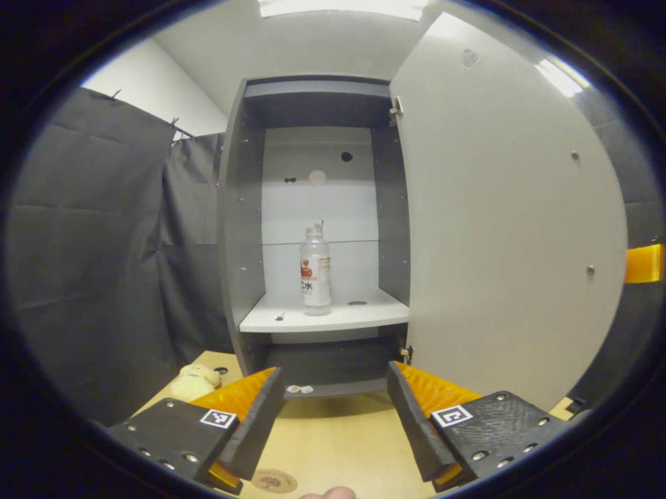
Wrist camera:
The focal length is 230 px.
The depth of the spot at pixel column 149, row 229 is 727 millimetres.
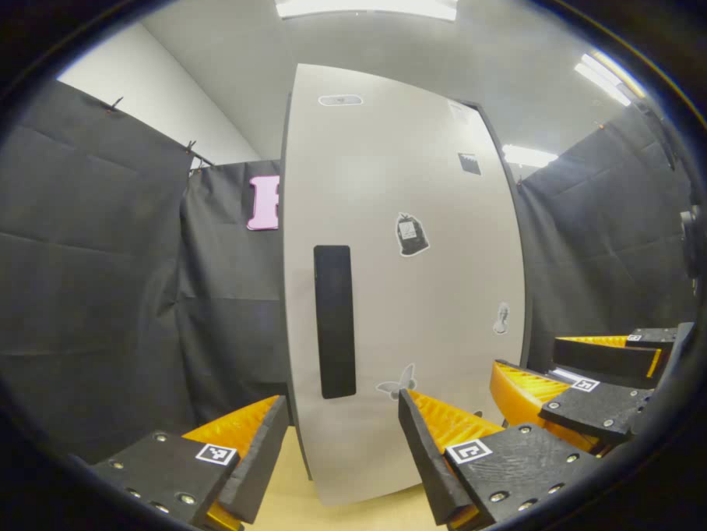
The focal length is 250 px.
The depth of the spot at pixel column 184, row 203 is 961 millimetres.
